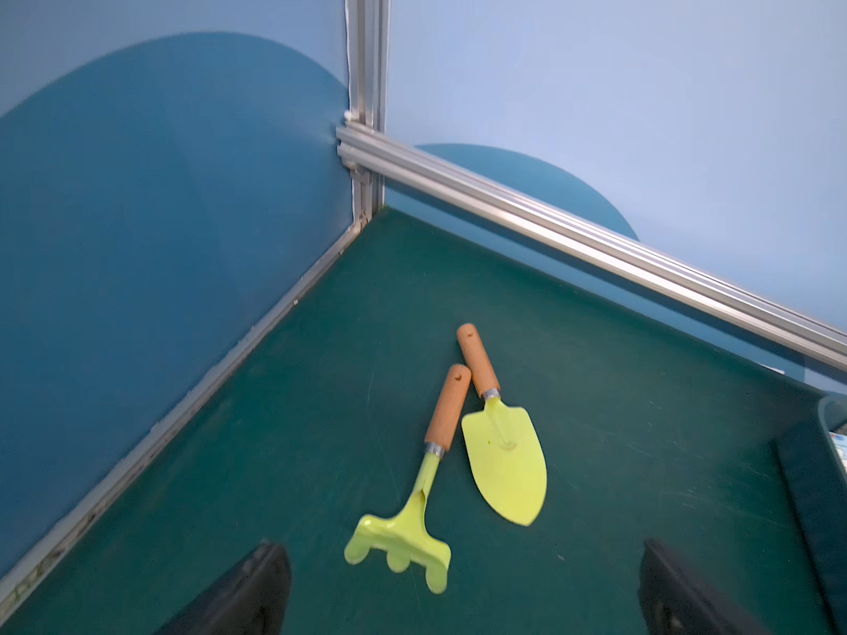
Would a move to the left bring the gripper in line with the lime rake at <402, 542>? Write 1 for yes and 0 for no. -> 1
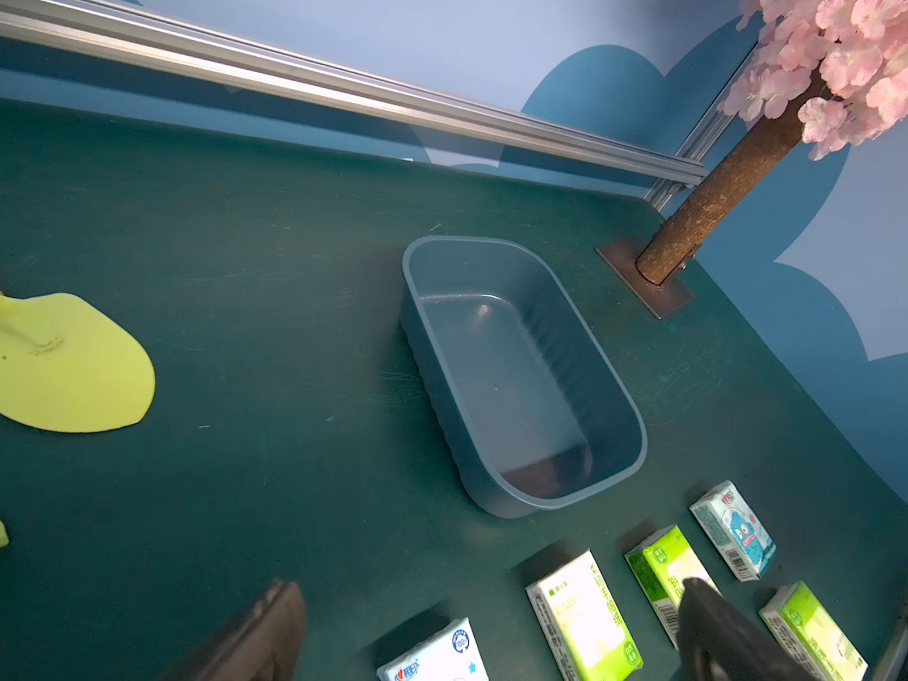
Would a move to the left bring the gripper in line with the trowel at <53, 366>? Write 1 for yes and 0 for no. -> 1
